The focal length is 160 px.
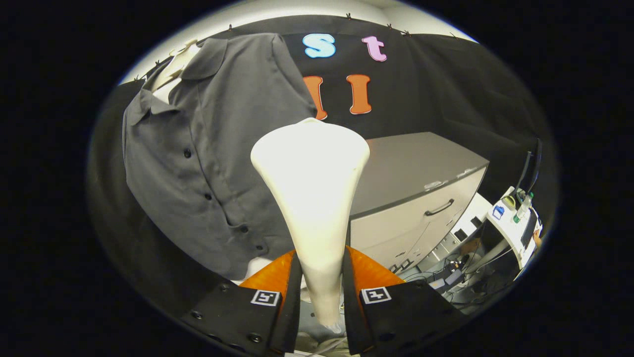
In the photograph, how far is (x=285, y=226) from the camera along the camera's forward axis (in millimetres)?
351

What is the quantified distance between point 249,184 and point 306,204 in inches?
8.59

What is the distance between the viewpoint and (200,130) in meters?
0.212

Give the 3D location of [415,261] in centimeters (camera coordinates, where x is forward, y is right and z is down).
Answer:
(85.1, 64.1, 59.3)

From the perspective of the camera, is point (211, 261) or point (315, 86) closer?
point (211, 261)

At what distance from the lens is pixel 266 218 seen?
332 millimetres

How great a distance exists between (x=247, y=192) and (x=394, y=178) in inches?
12.82

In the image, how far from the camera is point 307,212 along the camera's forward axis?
0.116m

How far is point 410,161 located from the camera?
0.404 metres

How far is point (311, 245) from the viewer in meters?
0.116

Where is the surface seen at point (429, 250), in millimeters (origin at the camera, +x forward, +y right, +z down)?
(763, 670, 463)

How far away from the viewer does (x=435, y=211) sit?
35.9 cm

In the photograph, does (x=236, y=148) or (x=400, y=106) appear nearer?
(x=236, y=148)

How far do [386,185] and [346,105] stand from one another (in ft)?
2.705

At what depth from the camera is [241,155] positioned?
264 mm

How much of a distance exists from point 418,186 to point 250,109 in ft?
1.252

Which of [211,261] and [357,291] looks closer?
[357,291]

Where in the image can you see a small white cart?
(512, 223)
